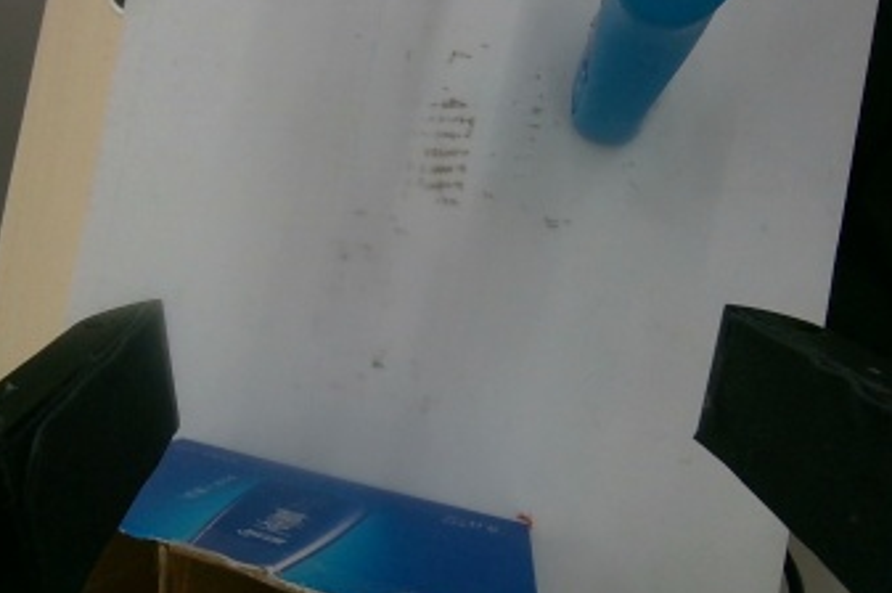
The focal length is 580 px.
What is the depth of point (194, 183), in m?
0.417
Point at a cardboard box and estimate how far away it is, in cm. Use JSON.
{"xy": [297, 546], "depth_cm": 25.8}
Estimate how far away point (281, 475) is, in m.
0.358
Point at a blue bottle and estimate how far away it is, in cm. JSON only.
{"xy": [652, 19], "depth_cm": 22.3}
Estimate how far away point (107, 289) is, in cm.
42.7
